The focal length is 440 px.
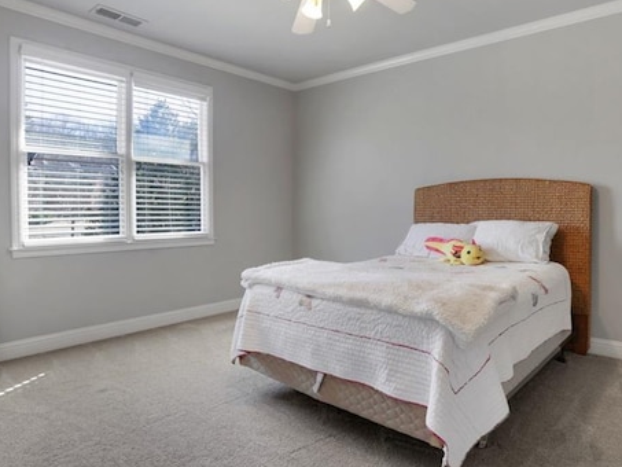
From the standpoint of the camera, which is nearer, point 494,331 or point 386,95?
point 494,331

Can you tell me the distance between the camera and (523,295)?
7.36 feet

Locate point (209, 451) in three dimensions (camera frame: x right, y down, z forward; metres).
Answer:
(-0.46, 0.99, 2.09)

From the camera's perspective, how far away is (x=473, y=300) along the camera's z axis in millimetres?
1852

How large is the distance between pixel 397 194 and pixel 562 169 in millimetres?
1552

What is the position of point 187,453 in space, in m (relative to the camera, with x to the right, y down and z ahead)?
(-0.55, 0.99, 2.08)

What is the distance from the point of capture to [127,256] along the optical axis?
13.1 ft

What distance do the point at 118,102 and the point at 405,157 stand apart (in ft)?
8.74

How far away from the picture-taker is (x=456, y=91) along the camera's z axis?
3.86 metres

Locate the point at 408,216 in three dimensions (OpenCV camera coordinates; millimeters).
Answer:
(980, -175, 4300)

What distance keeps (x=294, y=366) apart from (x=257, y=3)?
2520 millimetres

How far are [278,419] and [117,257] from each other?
2.30m

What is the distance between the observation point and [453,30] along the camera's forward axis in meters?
3.53

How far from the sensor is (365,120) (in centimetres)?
460

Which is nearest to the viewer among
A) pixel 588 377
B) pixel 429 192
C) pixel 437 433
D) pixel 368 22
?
pixel 437 433

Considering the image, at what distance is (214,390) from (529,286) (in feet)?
6.39

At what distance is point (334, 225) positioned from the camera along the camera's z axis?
195 inches

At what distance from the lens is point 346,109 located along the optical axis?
15.7 ft

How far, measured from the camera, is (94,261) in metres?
3.80

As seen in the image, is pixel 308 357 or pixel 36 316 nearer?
pixel 308 357

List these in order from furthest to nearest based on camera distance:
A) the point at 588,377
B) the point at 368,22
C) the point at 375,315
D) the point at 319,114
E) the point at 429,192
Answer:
1. the point at 319,114
2. the point at 429,192
3. the point at 368,22
4. the point at 588,377
5. the point at 375,315

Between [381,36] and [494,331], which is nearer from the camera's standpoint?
[494,331]

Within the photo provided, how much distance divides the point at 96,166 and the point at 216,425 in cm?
248
